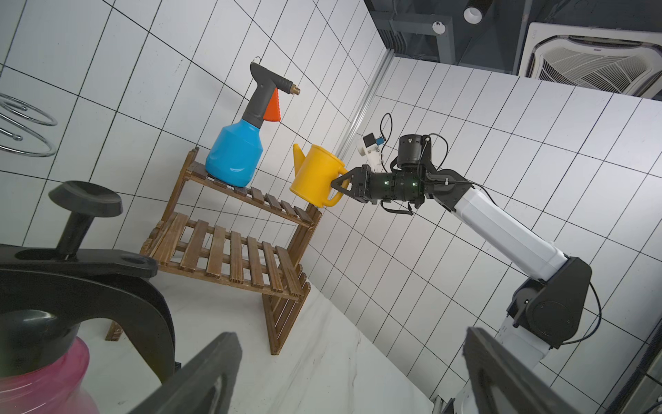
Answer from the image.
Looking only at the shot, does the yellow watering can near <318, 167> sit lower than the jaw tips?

no

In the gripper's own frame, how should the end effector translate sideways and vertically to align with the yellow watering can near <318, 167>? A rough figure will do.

5 centimeters left, 7 centimeters down

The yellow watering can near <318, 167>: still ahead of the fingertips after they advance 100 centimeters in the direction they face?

no

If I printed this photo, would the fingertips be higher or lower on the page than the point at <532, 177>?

lower

